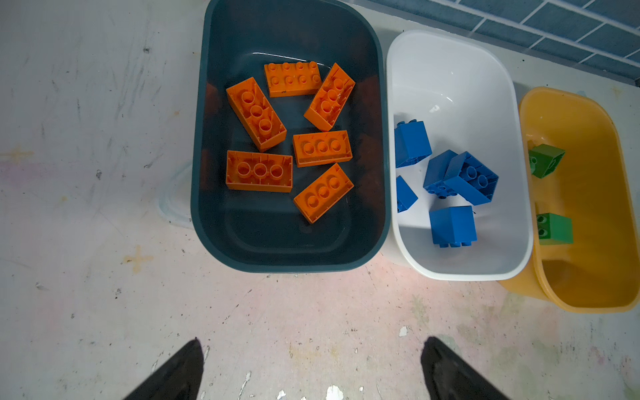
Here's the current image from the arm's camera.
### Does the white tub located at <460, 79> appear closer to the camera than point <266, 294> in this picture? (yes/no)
no

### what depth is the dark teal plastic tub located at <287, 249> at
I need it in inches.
9.3

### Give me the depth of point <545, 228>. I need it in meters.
0.284

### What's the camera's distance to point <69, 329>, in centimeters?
18.9

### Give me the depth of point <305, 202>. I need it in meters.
0.240

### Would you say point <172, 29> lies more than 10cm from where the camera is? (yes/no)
yes

